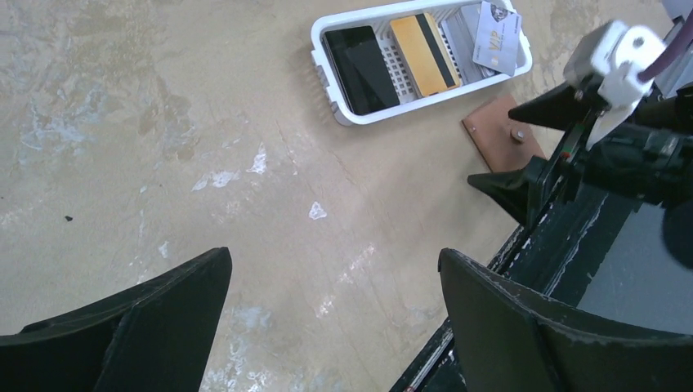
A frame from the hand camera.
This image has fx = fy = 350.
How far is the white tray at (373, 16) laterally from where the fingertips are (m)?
0.030 metres right
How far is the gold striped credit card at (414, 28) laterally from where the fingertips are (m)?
0.076 metres right
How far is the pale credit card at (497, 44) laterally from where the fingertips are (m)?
0.179 metres right
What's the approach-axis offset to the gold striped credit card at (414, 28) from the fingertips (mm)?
301 millimetres
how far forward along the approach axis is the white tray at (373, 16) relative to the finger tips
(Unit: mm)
280 millimetres
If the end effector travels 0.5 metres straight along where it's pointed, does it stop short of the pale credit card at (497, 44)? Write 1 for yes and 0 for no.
0
